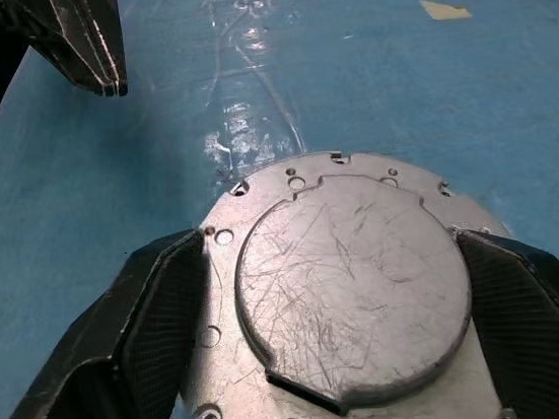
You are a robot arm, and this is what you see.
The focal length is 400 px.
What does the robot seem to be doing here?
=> Gripping or handling a metal part.
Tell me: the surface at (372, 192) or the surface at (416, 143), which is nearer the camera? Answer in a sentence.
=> Of the two, the surface at (372, 192) and the surface at (416, 143), the one nearest the camera is the surface at (372, 192).
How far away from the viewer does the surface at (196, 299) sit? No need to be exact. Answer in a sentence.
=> From the viewpoint of this photo, the surface at (196, 299) is 0.09 m away.
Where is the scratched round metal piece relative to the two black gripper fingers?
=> Between the two fingers.
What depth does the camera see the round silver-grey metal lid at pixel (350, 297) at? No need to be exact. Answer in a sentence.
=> From where the picture was taken, the round silver-grey metal lid at pixel (350, 297) is about 0.08 m away.
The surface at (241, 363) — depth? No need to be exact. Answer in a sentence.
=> Along the camera's viewing axis, the surface at (241, 363) is 0.08 m out.
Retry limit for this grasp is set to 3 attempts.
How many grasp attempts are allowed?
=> Up to 3 attempts are allowed.
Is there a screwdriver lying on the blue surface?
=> No, none in view.
